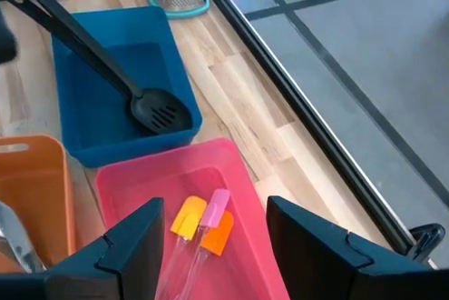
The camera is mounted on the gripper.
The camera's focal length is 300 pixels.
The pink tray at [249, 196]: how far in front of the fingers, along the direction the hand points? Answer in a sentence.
The remaining forward travel before the fingers are even with the pink tray at [249, 196] is 24.9 cm.

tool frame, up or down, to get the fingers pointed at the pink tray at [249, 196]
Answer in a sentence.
In the gripper's frame, the vertical direction toward the pink tray at [249, 196] is down.

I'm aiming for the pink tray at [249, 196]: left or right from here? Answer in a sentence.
The pink tray at [249, 196] is positioned to the gripper's right.

